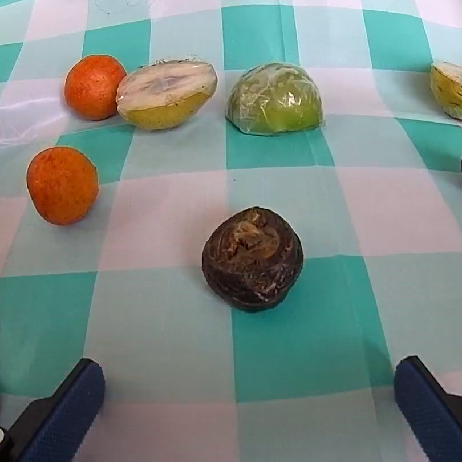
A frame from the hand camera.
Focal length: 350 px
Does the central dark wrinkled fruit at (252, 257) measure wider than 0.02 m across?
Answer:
Yes
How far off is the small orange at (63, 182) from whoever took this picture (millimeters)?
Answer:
Its depth is about 133 mm.
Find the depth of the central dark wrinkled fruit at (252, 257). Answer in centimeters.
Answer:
It's about 12 cm away.
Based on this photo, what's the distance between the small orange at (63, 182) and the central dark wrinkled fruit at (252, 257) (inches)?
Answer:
Estimated: 3 in.
